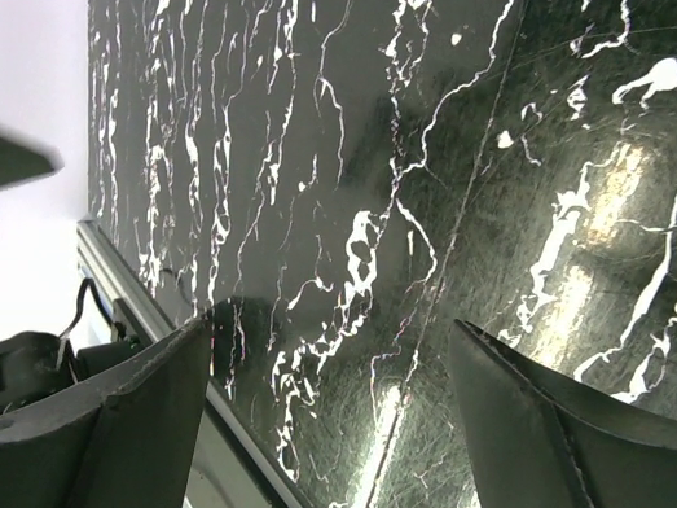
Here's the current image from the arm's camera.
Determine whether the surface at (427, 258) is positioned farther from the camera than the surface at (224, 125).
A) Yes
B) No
B

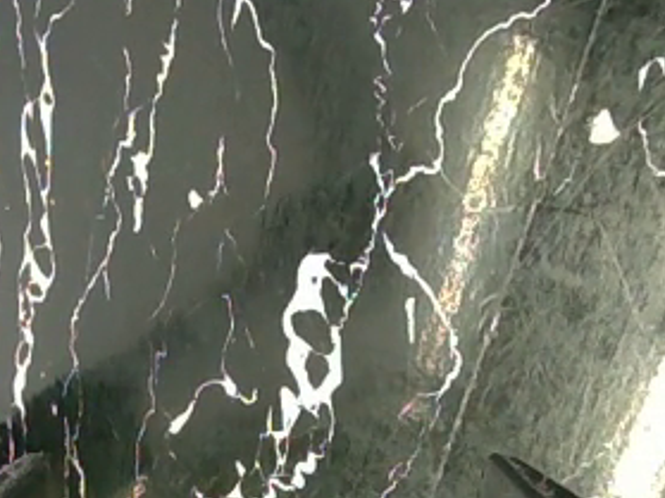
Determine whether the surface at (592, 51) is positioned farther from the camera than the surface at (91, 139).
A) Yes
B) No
B

